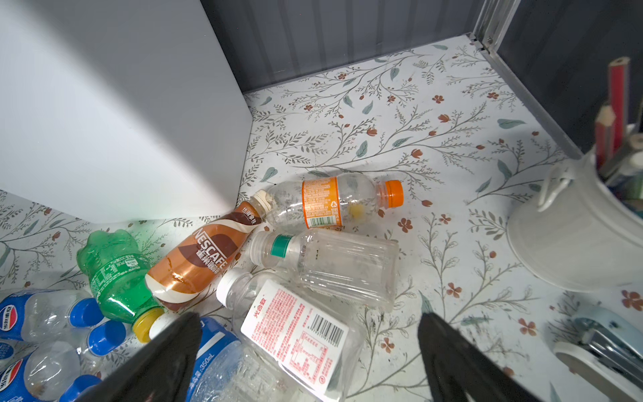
Estimate how far from the lens the pink-labelled bottle at (299, 341) is.
Options: 20.1 cm | 9.3 cm
20.1 cm
Need depth of the spot at pixel (562, 231) from the camera.
Options: 18.2 cm | 31.9 cm | 55.7 cm
18.2 cm
Work out how far the spot at pixel (489, 46) is from the pink-labelled bottle at (299, 341).
Options: 57.4 cm | 40.7 cm
57.4 cm
Which is closer to where the photo was taken from, the spot at pixel (489, 46) or the spot at pixel (479, 127)?
Options: the spot at pixel (489, 46) | the spot at pixel (479, 127)
the spot at pixel (479, 127)
The spot at pixel (331, 241) or the spot at pixel (235, 236): which one is farther away from the camera?
Options: the spot at pixel (235, 236) | the spot at pixel (331, 241)
the spot at pixel (235, 236)
Would you say the spot at pixel (217, 98) lies more than 66 cm from where the camera is?
Options: No | Yes
No
Is the spot at pixel (557, 47) less than 56 cm away from where the picture was taken?
Options: No | Yes
Yes
How far is the spot at pixel (235, 236) from the spot at pixel (557, 47)?
Options: 151.0 cm | 88.2 cm | 258.3 cm | 51.6 cm
51.6 cm
